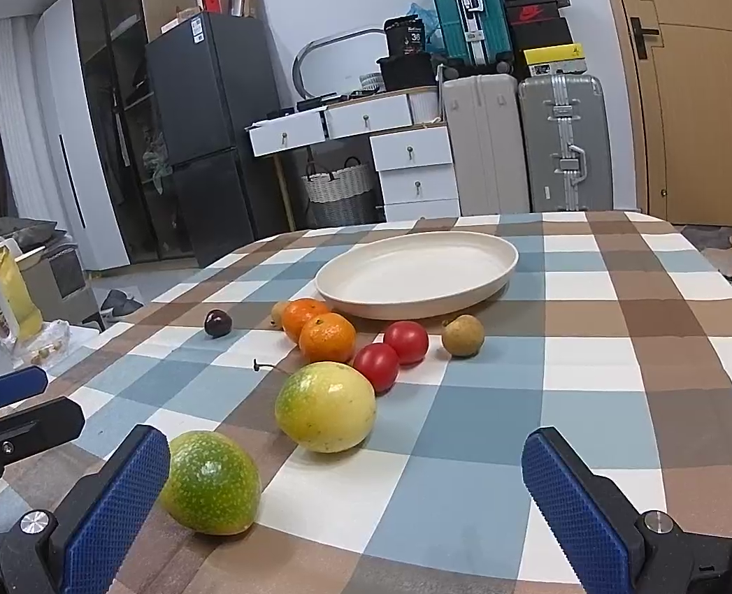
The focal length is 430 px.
Euclidean the green fruit seen at <210, 482>–the plate seen at <417, 274>: 35 centimetres.
camera range to the green fruit seen at <210, 482>: 17 centimetres.
farther from camera (the surface at <400, 107> vs the plate seen at <417, 274>): The surface at <400, 107>.
the surface at <613, 444> to the surface at <621, 162> straight line: 227 centimetres.
3D dist the surface at <450, 385> to the surface at <400, 107>: 179 centimetres.
the surface at <310, 575>/the surface at <613, 444> farther from lens: The surface at <613, 444>.
the surface at <175, 140> camera depth: 232 centimetres.
